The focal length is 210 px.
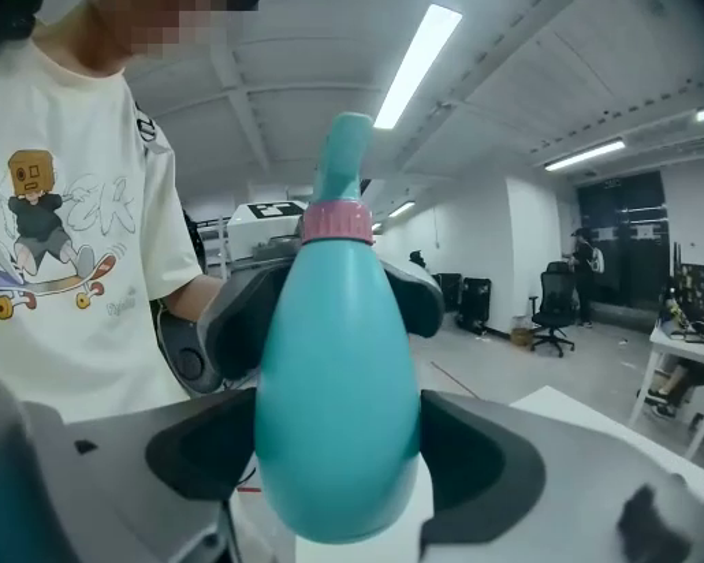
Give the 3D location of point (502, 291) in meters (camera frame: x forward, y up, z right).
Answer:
(2.731, -0.127, 2.229)

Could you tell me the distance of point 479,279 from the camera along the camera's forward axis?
10.236 ft

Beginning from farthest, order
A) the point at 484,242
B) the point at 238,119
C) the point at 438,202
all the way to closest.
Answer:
the point at 438,202 → the point at 484,242 → the point at 238,119

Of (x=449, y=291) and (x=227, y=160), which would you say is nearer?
(x=227, y=160)

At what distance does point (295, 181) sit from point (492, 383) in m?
3.632

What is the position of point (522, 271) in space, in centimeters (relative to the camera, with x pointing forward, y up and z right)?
(252.6, 17.4, 243.7)

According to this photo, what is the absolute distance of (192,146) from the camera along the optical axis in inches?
72.40

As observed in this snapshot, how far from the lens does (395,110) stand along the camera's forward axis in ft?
4.585

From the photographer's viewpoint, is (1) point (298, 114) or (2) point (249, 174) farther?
(2) point (249, 174)

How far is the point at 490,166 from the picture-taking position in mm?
2665

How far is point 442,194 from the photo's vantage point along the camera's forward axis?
12.492 ft

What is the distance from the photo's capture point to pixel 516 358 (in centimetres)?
204.8

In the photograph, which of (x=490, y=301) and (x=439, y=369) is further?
(x=490, y=301)

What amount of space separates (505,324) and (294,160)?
12.771 feet

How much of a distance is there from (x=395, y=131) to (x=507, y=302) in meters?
2.745

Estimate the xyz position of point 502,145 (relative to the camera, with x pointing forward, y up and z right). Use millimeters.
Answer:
(2337, 1945, 2154)

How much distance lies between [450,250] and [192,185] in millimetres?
4705

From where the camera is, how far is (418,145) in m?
2.341

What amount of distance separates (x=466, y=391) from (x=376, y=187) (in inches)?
148.35

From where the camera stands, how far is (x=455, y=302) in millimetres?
3557

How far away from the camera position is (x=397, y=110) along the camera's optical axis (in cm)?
139.9

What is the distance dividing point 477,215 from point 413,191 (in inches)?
66.26

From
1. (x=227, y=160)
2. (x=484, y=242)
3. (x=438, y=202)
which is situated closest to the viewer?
(x=227, y=160)
